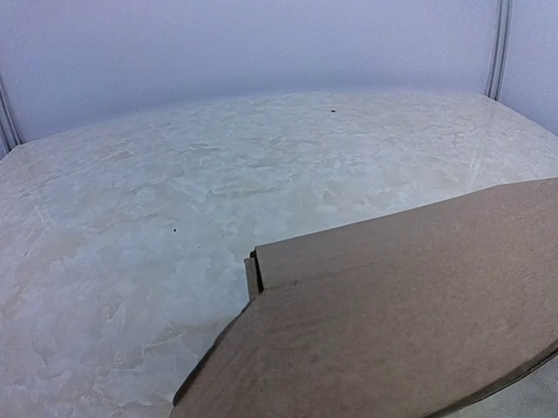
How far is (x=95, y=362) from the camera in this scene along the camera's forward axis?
0.148 metres

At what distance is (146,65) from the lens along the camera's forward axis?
0.508 metres

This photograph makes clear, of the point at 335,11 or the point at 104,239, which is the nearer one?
the point at 104,239

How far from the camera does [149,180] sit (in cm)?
31.6

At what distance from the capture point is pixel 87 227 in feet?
0.835

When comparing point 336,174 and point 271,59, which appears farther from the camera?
point 271,59

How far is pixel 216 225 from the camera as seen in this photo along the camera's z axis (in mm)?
252

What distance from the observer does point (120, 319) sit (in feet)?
0.575

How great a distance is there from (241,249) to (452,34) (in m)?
0.692

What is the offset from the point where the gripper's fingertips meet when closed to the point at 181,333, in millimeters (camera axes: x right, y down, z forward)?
(-60, 24, 74)

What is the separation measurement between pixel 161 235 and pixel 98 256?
5.8 cm

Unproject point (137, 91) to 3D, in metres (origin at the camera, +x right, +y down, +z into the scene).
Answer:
(-0.281, -0.234, 0.533)

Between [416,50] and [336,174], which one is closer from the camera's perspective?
[336,174]

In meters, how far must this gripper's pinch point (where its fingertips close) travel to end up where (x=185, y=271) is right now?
0.135

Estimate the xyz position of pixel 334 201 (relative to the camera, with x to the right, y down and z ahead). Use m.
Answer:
(0.048, -0.007, 0.272)

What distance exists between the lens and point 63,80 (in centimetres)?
47.9

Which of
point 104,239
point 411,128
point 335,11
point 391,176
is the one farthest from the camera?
point 335,11

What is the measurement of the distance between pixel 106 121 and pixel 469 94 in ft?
2.620

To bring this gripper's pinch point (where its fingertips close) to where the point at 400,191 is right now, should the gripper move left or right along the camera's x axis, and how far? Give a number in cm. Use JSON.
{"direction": "right", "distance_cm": 11.4}

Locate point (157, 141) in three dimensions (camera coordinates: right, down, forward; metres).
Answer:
(-0.172, -0.096, 0.403)

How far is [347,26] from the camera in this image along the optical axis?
1.731 feet

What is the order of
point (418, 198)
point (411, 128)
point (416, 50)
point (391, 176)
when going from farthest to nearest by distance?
point (416, 50), point (411, 128), point (391, 176), point (418, 198)

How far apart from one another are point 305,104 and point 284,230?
323 millimetres

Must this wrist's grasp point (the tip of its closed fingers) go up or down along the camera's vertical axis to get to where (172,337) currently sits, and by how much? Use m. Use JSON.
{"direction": "down", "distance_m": 0.026}

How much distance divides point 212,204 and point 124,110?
0.422m

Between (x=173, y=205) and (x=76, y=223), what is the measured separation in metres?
0.105

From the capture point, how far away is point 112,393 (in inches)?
5.24
